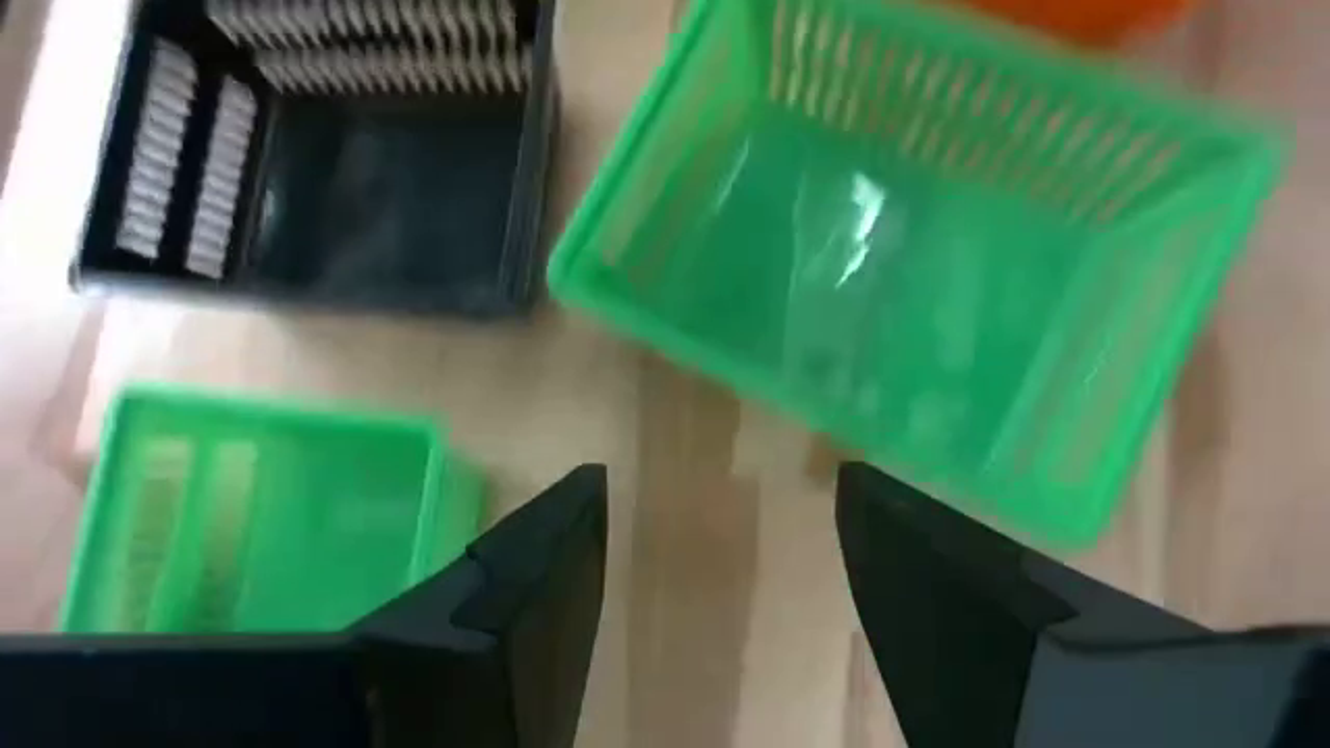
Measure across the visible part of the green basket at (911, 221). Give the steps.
True span ~ 15.5 cm
Edges: (648, 91), (1186, 354)
Apparent span = sqrt((1186 - 648)**2 + (354 - 91)**2) = 599 px
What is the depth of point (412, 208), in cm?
26.2
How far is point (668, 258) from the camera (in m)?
0.242
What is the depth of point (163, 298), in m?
0.228
